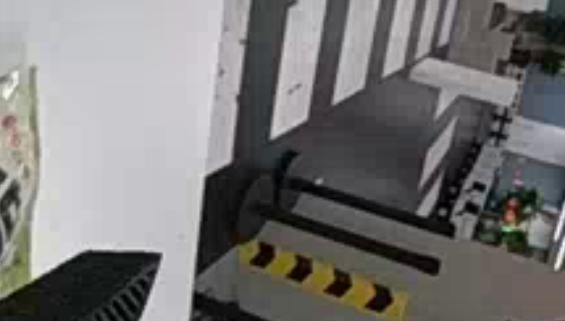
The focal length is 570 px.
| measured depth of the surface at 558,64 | 12737mm. |
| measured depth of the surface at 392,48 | 4087mm. |
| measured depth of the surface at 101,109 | 504mm. |
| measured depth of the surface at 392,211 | 2775mm. |
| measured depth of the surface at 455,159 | 10246mm. |
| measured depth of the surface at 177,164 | 629mm. |
